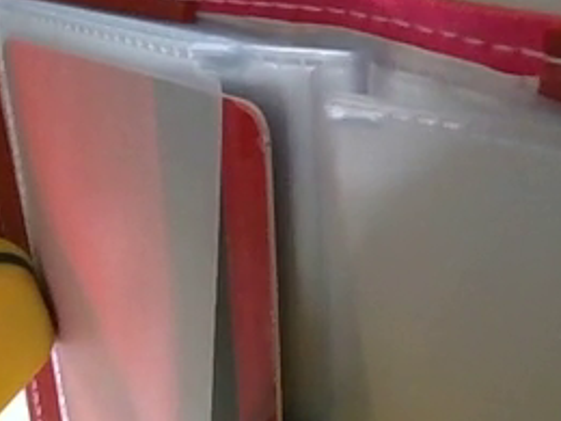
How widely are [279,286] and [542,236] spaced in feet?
0.099

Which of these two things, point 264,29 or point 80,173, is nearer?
point 264,29

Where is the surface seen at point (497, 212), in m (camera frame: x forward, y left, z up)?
(0.066, -0.017, 0.000)

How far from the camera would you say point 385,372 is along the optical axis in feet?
0.260

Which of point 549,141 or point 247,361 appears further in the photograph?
point 247,361

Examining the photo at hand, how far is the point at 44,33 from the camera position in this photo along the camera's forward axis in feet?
0.344

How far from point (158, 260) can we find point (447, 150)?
4.3cm

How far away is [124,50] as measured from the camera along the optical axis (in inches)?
3.63

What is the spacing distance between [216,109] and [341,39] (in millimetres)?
14

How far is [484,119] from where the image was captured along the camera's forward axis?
65 millimetres

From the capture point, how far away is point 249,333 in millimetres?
89

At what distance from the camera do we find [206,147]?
8.6 centimetres

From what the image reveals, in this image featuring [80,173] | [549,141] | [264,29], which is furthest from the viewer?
[80,173]

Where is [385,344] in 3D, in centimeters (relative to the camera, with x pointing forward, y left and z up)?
(7.8, -0.9, -1.2)

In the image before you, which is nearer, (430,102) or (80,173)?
(430,102)

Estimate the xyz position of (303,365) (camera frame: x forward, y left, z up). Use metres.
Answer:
(0.087, -0.002, -0.016)

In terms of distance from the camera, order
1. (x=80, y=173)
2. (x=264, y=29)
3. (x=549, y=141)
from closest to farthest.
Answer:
(x=549, y=141)
(x=264, y=29)
(x=80, y=173)

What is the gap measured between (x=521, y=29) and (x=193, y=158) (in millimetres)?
37

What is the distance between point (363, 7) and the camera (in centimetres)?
7.5

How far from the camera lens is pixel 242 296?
88mm

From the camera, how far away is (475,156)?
2.60 inches

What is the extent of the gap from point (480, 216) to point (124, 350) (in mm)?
62
